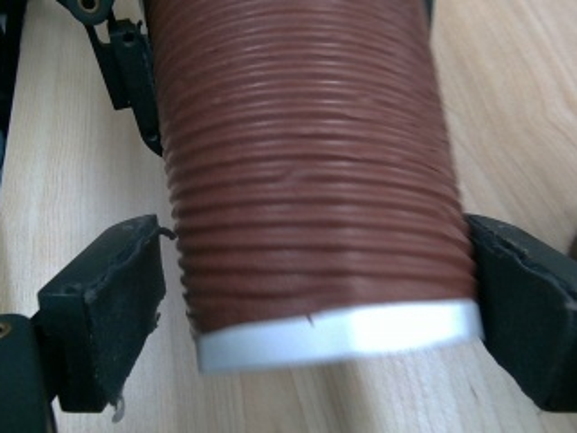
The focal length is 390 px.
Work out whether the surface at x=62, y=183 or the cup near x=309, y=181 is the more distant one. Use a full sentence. Comparing the cup near x=309, y=181 and the surface at x=62, y=183, the more distant object is the surface at x=62, y=183.
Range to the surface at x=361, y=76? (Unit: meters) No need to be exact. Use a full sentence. The surface at x=361, y=76 sits 0.06 m from the camera.
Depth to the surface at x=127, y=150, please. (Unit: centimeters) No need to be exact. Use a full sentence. The z-distance from the camera to the surface at x=127, y=150 is 22 cm.
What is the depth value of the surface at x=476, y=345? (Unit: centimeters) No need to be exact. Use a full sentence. Measured from the camera, the surface at x=476, y=345 is 17 cm away.
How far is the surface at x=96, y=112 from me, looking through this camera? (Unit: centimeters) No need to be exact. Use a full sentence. The camera is separated from the surface at x=96, y=112 by 23 cm.
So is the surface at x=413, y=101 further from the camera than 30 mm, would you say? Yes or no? yes
